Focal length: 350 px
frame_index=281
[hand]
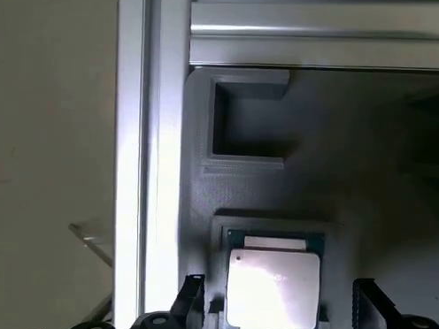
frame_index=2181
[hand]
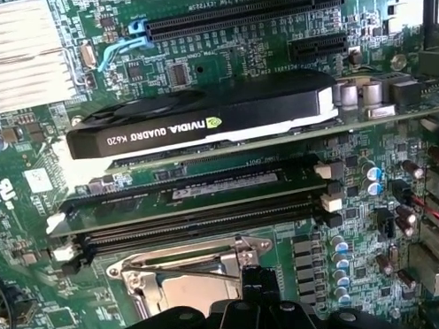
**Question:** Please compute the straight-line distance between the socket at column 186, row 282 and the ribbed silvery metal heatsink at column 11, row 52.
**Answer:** ~150 mm

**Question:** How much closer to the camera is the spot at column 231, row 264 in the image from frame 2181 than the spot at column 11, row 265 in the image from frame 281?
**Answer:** 879 mm

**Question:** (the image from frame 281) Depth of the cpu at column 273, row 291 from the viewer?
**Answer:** ~153 mm

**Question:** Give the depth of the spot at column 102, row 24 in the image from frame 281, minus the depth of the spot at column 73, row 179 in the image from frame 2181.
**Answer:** 851 mm

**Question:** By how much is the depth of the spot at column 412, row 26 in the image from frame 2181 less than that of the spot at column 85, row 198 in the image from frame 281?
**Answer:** 885 mm

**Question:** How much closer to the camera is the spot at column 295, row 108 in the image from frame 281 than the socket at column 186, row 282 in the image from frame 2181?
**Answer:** 46 mm

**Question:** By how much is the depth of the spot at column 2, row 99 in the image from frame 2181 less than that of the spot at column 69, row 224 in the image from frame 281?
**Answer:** 896 mm

